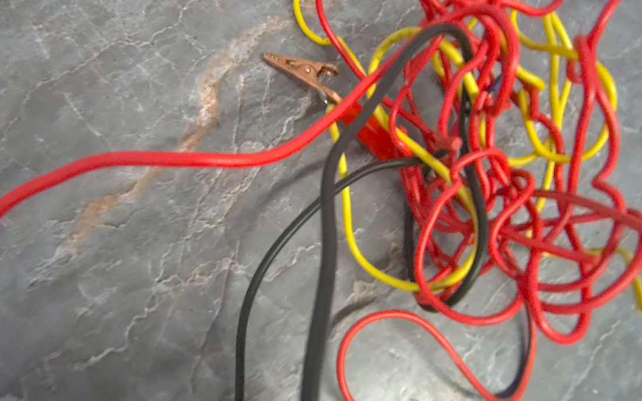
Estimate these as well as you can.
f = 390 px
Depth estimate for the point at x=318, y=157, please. 0.174m
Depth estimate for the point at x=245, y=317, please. 0.143m
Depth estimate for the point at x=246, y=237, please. 0.153m
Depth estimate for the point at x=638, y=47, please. 0.262m
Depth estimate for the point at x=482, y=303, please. 0.179m
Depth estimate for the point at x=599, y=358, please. 0.190m
